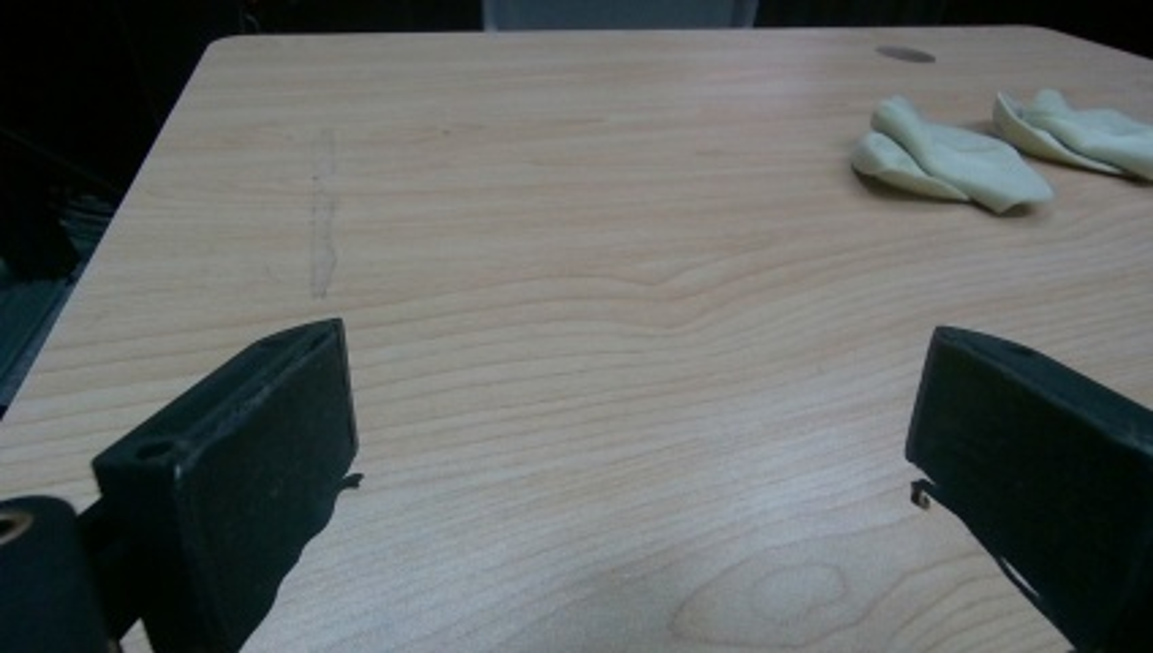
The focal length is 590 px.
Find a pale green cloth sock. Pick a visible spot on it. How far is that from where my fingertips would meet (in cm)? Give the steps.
Where the fingertips would meet: at (627, 366), depth ≈ 11.4 cm
Pale green cloth sock: at (966, 159), depth ≈ 30.0 cm
Ahead = object depth - fingertip depth = 30.0 - 11.4 = 18.6 cm
Right of the fingertips ≈ 19.0 cm
Down from the fingertips ≈ -9.3 cm
Straight-line distance = √(ahead² + right² + down²) = √(18.6² + 19.0² + (-9.3)²) = 28.2 cm
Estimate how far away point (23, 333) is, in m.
1.101
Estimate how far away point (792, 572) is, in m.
0.140
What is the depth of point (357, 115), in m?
0.346
